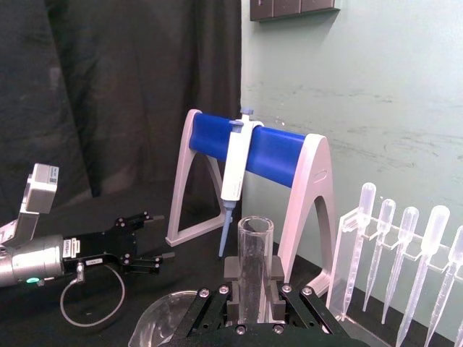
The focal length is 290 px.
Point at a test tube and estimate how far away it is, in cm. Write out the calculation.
Location: (261, 275)
Opposite edges: (239, 270), (270, 270)
Size in the image = 270 - 239 = 31 px
Actual size ≈ 1.6 cm
Distance = focal length × actual size / size in the image = 290 × 1.6 / 31 = 15.0 cm
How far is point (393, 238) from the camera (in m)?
0.307
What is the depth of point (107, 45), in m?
0.706
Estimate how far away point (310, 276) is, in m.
0.511
